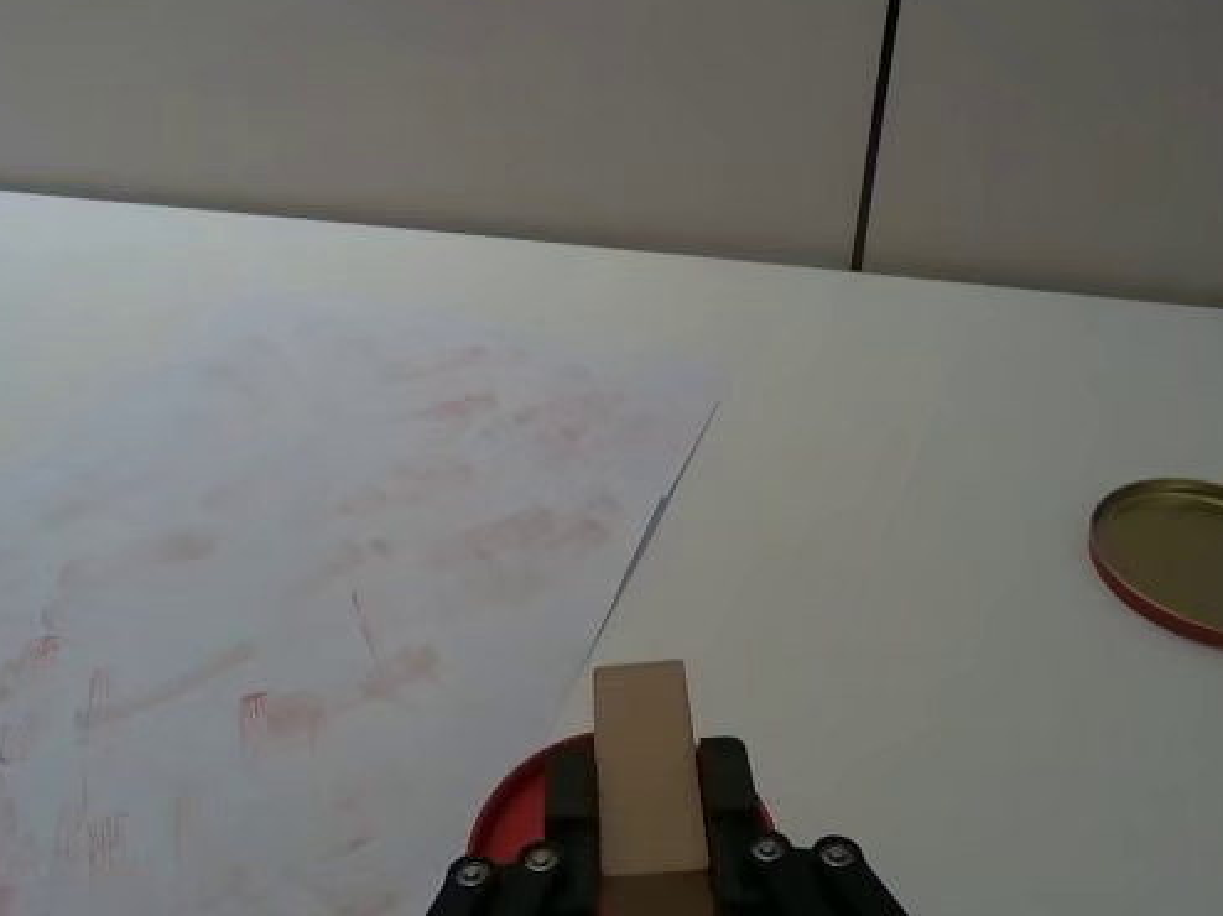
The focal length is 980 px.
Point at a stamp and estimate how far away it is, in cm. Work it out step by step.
Location: (647, 798)
Opposite edges: (597, 815), (703, 809)
Size in the image = sqrt((703 - 597)**2 + (815 - 809)**2) = 106 px
True size ~ 1.8 cm
Depth = focal length * true size / size in the image = 980 * 1.8 / 106 = 16.6 cm
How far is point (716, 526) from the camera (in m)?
0.290
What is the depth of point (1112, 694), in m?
0.242
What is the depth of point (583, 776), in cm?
16.5
